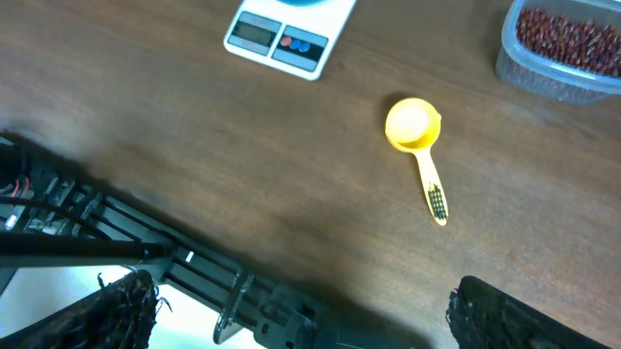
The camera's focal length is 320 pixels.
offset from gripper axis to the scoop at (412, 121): right 13 centimetres, then down 3 centimetres
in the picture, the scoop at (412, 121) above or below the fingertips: above
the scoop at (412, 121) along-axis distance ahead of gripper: 31 centimetres
